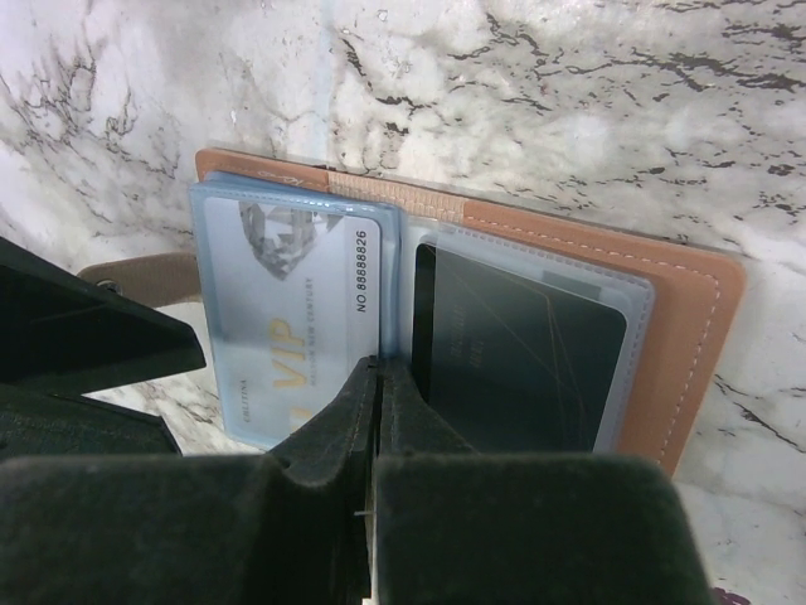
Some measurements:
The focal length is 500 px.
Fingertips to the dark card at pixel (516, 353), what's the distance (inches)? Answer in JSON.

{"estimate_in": 2}

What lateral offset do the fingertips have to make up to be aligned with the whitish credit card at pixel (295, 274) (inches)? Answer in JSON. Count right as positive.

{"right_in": -1}

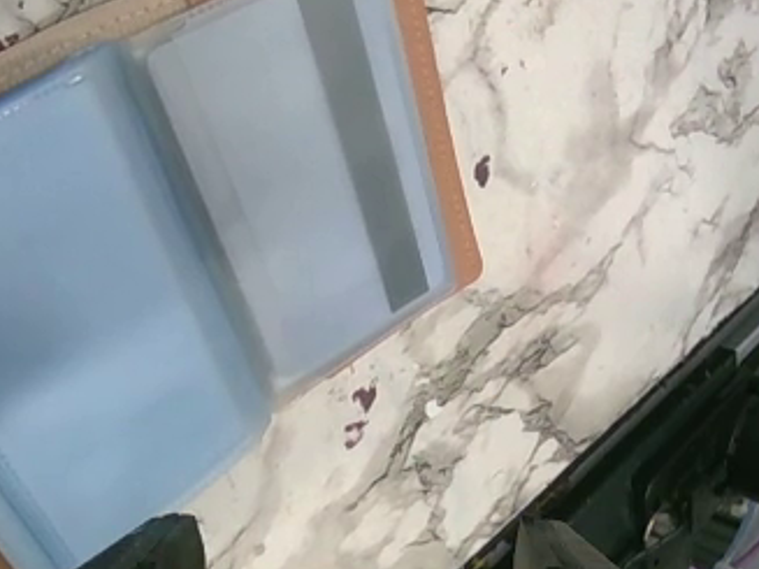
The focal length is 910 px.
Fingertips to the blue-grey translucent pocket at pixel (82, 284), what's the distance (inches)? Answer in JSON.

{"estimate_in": 3}

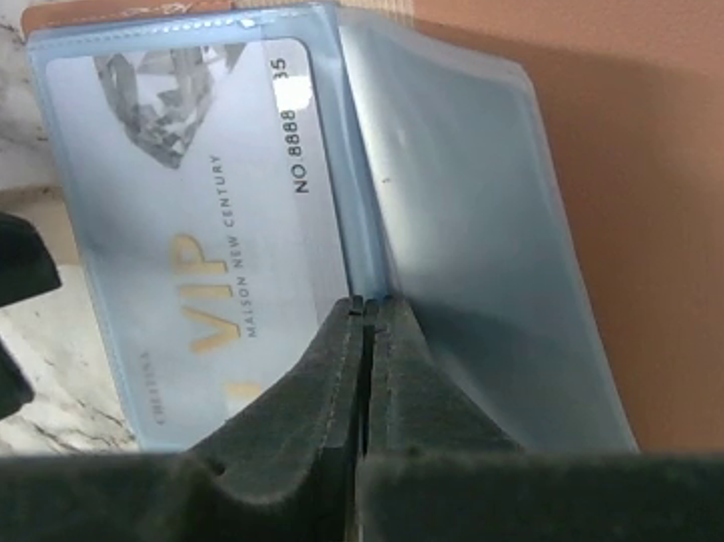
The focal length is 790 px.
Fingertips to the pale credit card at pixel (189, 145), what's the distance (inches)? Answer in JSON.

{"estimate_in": 2}

